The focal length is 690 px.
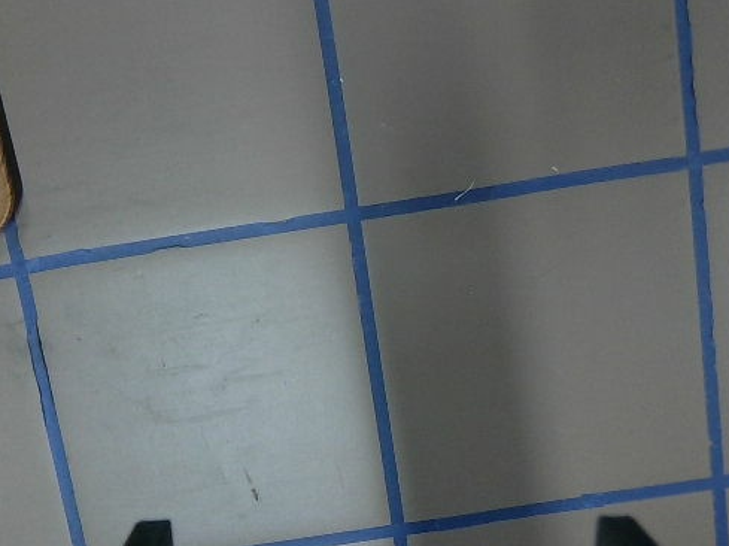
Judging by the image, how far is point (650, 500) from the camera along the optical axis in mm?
524

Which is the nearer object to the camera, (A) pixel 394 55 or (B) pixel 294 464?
(A) pixel 394 55

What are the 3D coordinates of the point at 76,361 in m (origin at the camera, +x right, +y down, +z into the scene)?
(-0.209, 0.065, 0.491)

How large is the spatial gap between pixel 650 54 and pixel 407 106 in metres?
0.17

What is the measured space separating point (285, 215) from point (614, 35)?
0.26 m

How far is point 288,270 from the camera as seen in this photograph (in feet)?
1.61

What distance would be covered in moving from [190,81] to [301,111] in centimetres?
7.9

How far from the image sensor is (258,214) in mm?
484

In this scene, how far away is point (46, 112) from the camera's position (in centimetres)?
46.8

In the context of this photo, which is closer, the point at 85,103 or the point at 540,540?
the point at 85,103

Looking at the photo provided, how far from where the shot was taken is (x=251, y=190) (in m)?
0.48

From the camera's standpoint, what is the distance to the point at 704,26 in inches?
19.01

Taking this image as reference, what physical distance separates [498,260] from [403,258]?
0.223 ft

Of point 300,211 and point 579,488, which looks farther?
point 579,488

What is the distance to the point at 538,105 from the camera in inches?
19.06

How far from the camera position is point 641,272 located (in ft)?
1.65

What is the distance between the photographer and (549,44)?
1.573 ft

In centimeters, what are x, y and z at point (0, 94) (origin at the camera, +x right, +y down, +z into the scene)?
(-25.1, -12.3, 46.5)

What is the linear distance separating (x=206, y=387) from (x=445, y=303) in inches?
7.23

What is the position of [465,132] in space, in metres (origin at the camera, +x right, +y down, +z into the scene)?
(0.070, -0.098, 0.484)

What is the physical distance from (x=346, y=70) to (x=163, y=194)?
0.505ft
